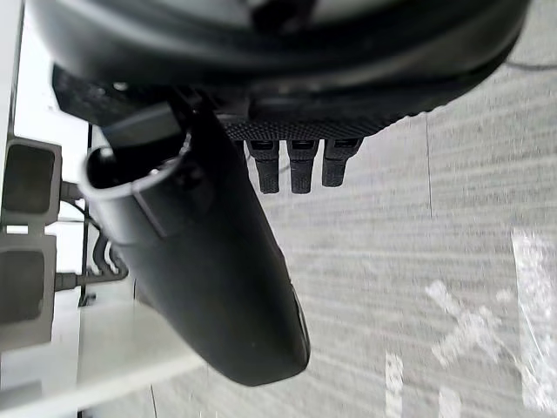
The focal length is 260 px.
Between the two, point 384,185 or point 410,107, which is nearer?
point 410,107

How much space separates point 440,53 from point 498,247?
601mm

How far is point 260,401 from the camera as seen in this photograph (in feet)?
3.145

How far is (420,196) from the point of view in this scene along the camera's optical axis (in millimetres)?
601

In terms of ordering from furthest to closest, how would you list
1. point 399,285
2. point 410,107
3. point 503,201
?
1. point 399,285
2. point 503,201
3. point 410,107

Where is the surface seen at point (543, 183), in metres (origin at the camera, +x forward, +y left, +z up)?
(0.456, -0.463, 0.055)

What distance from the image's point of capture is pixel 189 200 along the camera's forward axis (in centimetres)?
4.7

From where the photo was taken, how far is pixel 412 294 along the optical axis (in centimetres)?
60.8

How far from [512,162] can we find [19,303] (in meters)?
1.337

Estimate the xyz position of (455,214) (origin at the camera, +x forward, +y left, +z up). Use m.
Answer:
(0.552, -0.365, -0.001)

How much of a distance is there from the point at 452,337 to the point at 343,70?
26.48 inches

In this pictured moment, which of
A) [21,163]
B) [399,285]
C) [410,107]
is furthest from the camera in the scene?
[21,163]

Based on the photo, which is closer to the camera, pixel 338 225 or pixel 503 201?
pixel 503 201

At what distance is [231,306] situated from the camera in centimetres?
5.9

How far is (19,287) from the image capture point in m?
0.795

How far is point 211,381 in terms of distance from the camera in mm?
1205

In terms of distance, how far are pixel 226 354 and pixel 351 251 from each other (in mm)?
688

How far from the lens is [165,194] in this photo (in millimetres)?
45

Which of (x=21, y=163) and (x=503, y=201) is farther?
(x=21, y=163)

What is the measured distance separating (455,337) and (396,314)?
12.4 centimetres

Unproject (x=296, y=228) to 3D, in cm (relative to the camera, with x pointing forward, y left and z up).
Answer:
(87.0, -4.4, -4.8)

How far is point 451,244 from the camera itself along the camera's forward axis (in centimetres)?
55.7

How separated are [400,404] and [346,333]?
0.190 meters
